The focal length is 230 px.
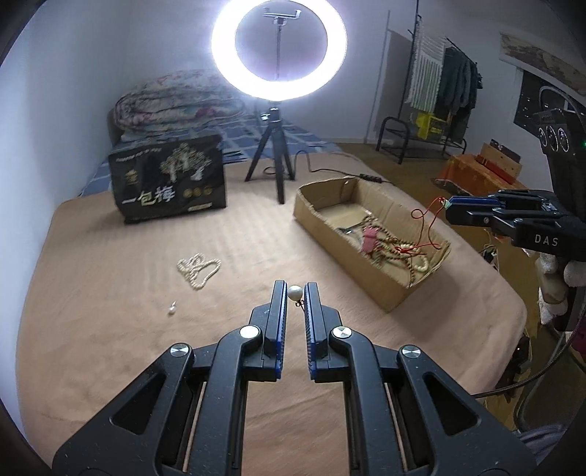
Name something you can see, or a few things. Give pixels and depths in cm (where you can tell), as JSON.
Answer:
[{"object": "pearl earring", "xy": [295, 293], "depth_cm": 12.8}, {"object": "cardboard box", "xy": [370, 234], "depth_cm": 31.9}, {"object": "tan blanket", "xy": [109, 293], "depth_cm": 24.7}, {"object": "pearl necklace", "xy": [198, 270]}]

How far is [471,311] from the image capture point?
28.4cm

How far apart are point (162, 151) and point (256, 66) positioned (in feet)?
0.779

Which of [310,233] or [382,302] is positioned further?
[310,233]

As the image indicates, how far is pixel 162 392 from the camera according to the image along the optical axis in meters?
0.044

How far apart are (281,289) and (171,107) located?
1.157 metres

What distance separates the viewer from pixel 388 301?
0.911 feet

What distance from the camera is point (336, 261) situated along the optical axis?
0.354m

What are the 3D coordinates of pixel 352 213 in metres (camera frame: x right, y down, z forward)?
(0.121, -0.038, 0.461)

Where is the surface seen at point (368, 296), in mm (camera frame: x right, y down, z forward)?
(108, 94, 306)

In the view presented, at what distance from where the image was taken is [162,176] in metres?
0.364

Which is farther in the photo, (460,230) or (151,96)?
(460,230)

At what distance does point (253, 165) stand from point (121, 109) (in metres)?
0.841

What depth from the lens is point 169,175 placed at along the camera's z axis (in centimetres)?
36.9

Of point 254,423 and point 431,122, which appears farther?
point 431,122

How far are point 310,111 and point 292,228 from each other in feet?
5.486

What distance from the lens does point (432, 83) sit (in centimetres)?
150.9

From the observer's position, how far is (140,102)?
29.52 inches
